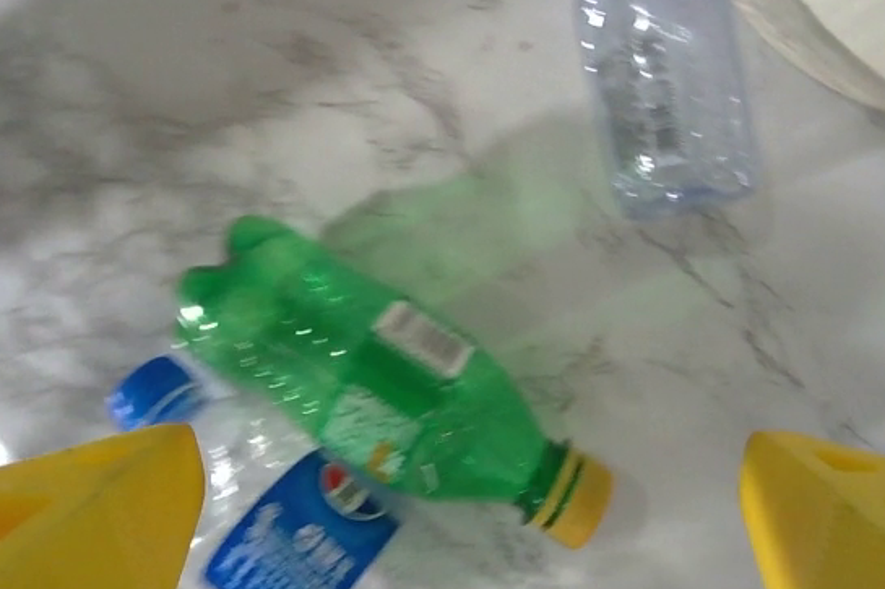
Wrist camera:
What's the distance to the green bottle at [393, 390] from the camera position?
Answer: 7.9 in
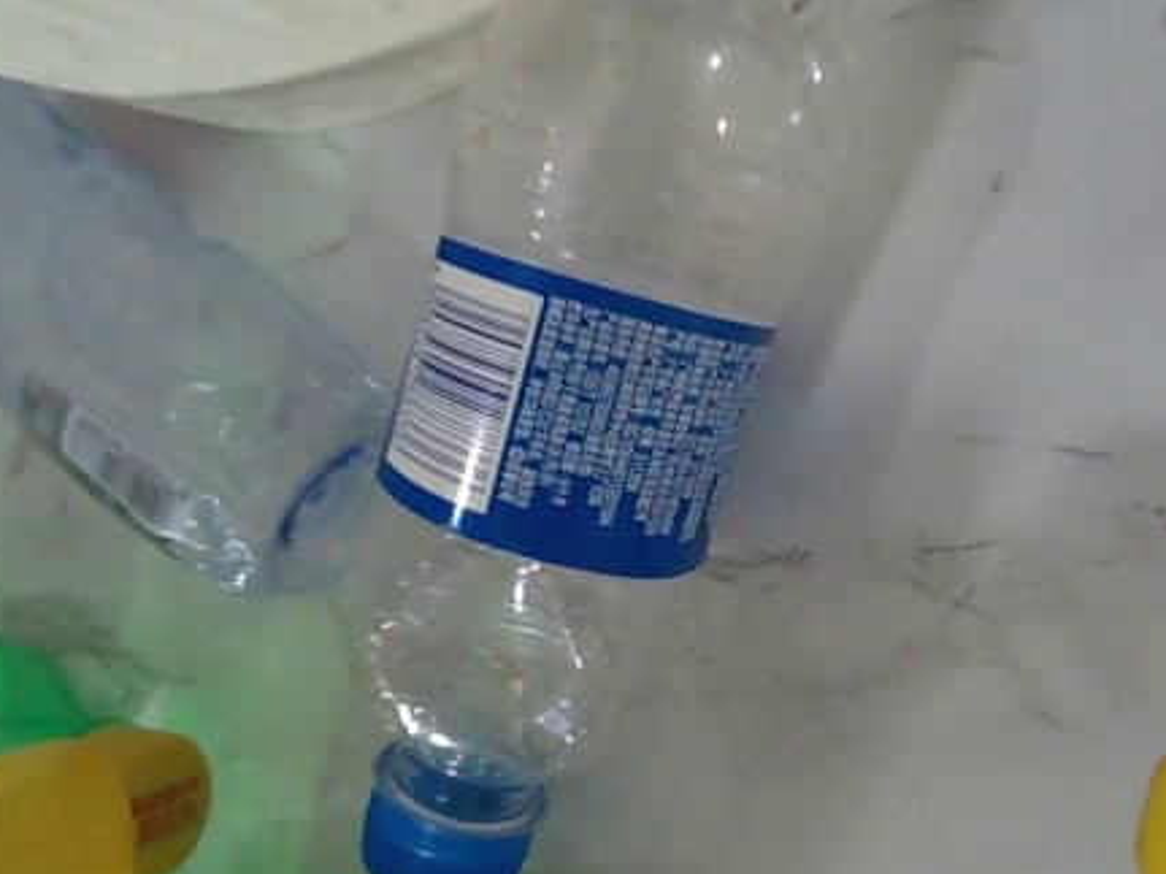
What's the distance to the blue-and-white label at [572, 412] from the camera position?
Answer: 6.1 in
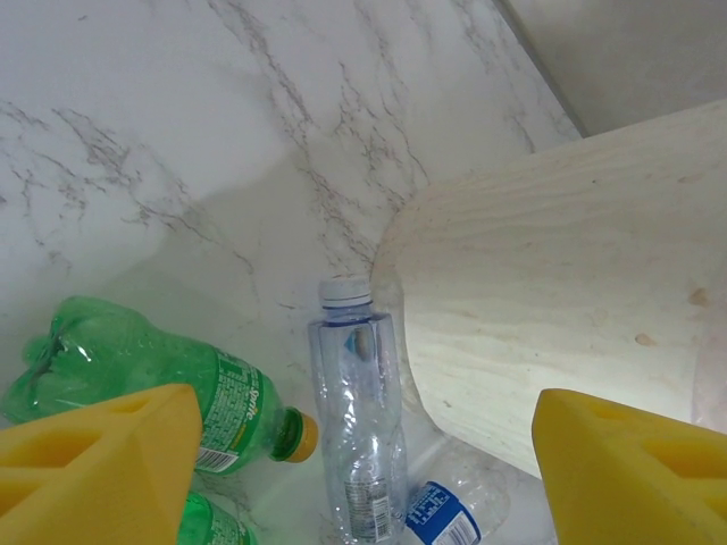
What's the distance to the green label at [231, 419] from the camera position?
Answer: 8.5 in
